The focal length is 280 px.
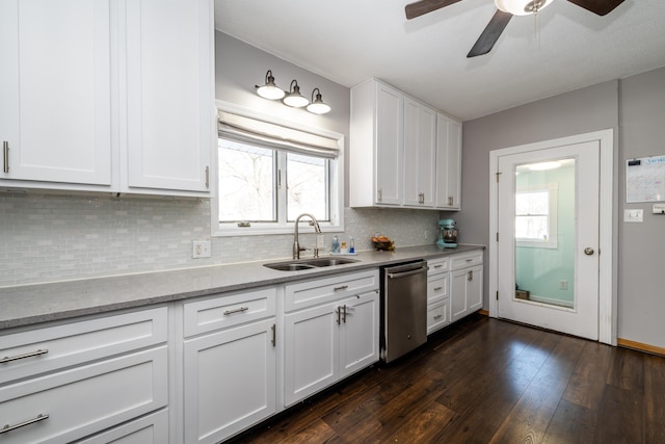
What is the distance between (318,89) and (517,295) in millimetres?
3207

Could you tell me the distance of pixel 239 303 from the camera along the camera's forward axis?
146 centimetres

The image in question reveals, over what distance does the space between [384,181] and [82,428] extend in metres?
2.54

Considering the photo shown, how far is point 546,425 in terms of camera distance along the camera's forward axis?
1626 mm

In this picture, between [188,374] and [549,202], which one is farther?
[549,202]

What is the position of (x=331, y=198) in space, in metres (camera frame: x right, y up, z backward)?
(-0.01, 0.24, -2.80)

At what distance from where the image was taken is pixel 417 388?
6.55ft

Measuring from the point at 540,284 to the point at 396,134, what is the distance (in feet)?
7.74

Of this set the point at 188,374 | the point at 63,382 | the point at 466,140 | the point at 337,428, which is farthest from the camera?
the point at 466,140

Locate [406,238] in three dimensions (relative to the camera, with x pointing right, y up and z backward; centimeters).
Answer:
(94, -21, -350)

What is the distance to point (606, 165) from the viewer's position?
2.69 meters

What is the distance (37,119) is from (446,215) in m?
4.03

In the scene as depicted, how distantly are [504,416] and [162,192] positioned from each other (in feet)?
7.88

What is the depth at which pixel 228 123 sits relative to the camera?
6.53 feet

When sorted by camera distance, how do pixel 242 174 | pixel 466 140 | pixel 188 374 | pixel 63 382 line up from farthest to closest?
pixel 466 140, pixel 242 174, pixel 188 374, pixel 63 382

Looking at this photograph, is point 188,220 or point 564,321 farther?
point 564,321

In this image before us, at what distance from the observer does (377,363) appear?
2279 millimetres

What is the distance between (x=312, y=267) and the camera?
2170mm

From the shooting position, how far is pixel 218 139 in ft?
6.77

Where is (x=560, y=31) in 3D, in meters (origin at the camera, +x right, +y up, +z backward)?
(1.65, 1.38, -2.00)

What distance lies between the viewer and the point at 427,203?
327cm

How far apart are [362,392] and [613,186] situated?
3020 mm

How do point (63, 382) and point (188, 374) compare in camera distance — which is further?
point (188, 374)
